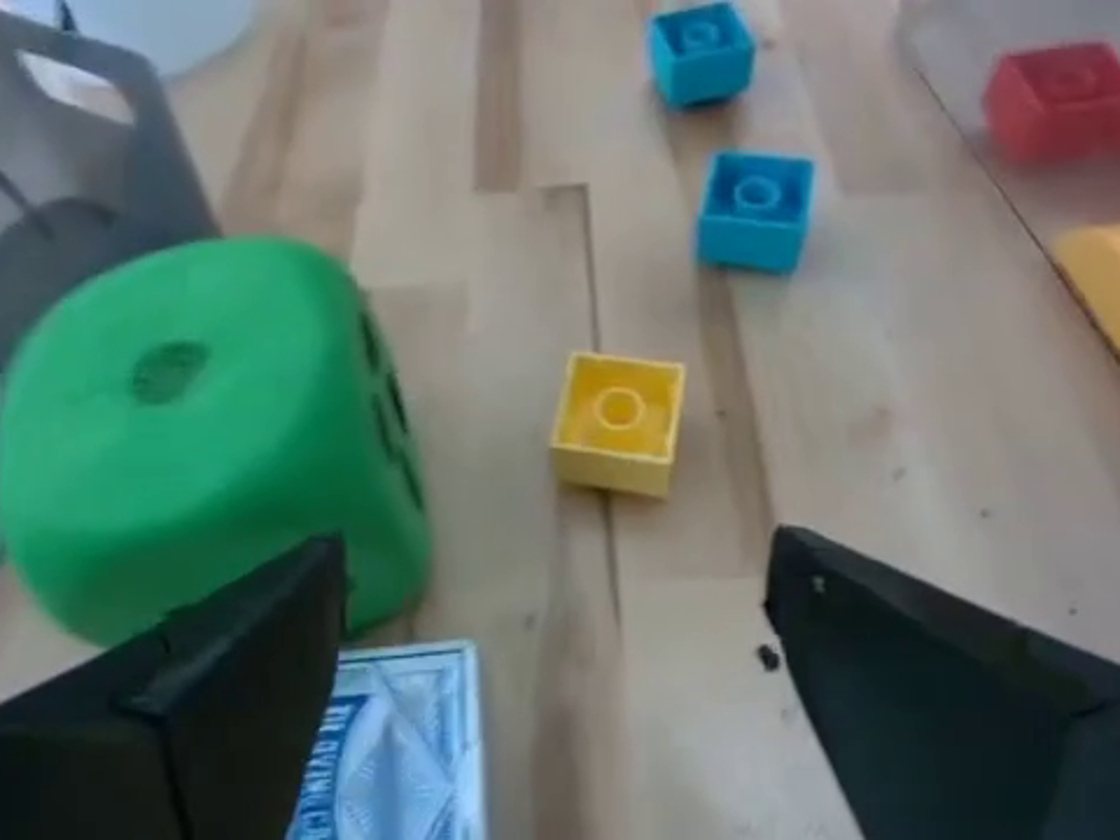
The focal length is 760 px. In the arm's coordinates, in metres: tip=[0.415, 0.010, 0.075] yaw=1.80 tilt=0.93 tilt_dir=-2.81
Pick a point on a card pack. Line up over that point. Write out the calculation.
Card pack: at (395, 736)
Going straight down, the gripper lands at: (587, 701)
Offset right in the picture ≈ -0.042 m
Offset up in the picture ≈ -0.010 m
Picture right, in the arm's axes = (cos(yaw), sin(yaw)) = (cos(1.80), sin(1.80)) = (-0.227, 0.974)
Picture up, in the arm's axes = (-sin(yaw), cos(yaw)) = (-0.974, -0.227)
Move = offset right * picture right + offset up * picture up = -0.042 * (-0.227, 0.974) + (-0.010) * (-0.974, -0.227) = (0.019, -0.039) m
New position = tip + move = (0.415, 0.010) + (0.019, -0.039) = (0.434, -0.029) m
Length of the move = sqrt(0.019^2 + (-0.039)^2) = 0.043 m
Already lined up (within 0.02 m)? 0.043 >= 0.02, so no
